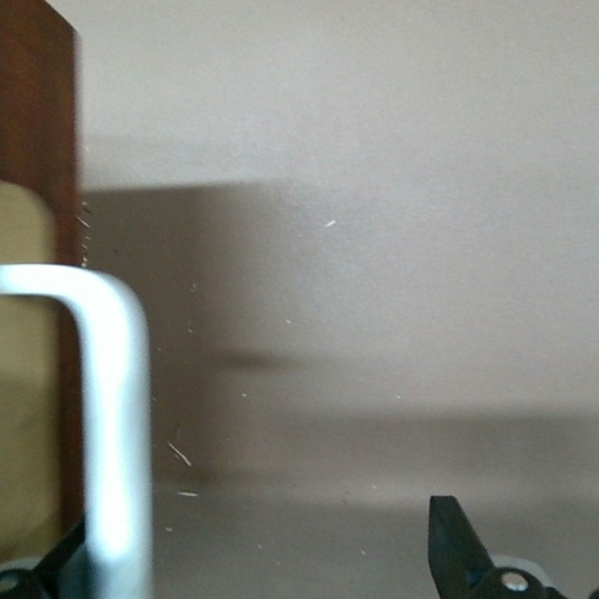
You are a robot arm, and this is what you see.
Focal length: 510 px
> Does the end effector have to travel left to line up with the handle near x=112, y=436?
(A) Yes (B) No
(A) Yes
